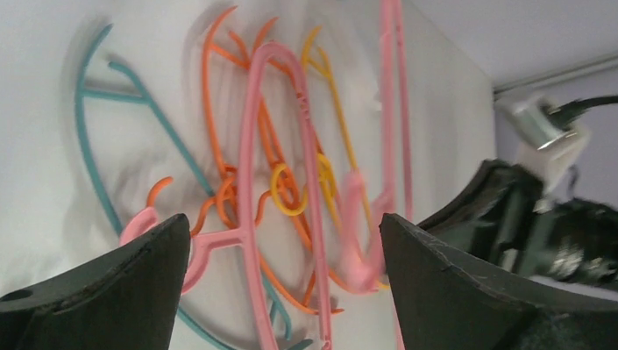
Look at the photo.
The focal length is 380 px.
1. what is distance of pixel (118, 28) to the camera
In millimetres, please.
340
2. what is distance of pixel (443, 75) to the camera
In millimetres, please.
787
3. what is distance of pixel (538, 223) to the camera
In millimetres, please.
258
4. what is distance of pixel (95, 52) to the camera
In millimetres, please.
322
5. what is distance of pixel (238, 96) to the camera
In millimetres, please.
423
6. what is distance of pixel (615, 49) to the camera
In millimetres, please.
819
